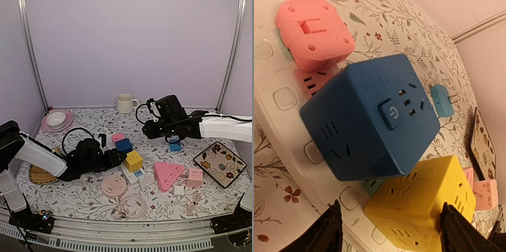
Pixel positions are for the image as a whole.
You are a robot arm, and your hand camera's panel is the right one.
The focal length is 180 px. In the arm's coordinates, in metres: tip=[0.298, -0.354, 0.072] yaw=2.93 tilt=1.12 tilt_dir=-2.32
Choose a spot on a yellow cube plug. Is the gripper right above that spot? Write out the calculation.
Yellow cube plug: pixel (423, 202)
Going straight down, the gripper lands at: (353, 210)
Offset right in the image ≈ 0.014 m
Offset up in the image ≈ 0.006 m
Image right, in the arm's axes = (cos(yaw), sin(yaw)) = (cos(2.93), sin(2.93)) = (-0.978, 0.210)
Image up, in the arm's axes = (-sin(yaw), cos(yaw)) = (-0.210, -0.978)
Move = offset right × image right + offset up × image up = 0.014 × (-0.978, 0.210) + 0.006 × (-0.210, -0.978) = (-0.015, -0.003) m
Target = tip + move = (0.298, -0.354) + (-0.015, -0.003) = (0.283, -0.357) m
Distance to move = √((-0.015)² + (-0.003)²) = 0.015 m
Lined up (within 0.02 m)? 0.015 < 0.02, so yes
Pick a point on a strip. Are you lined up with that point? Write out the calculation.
Strip: pixel (255, 90)
Going straight down, the gripper lands at: (353, 210)
Offset right in the image ≈ -0.084 m
Offset up in the image ≈ 0.064 m
Image right, in the arm's axes = (cos(yaw), sin(yaw)) = (cos(2.93), sin(2.93)) = (-0.978, 0.210)
Image up, in the arm's axes = (-sin(yaw), cos(yaw)) = (-0.210, -0.978)
Move = offset right × image right + offset up × image up = -0.084 × (-0.978, 0.210) + 0.064 × (-0.210, -0.978) = (0.069, -0.080) m
Target = tip + move = (0.298, -0.354) + (0.069, -0.080) = (0.367, -0.434) m
Distance to move = √(0.069² + (-0.080)²) = 0.106 m
Lined up (within 0.02 m)? 0.106 ≥ 0.02, so no
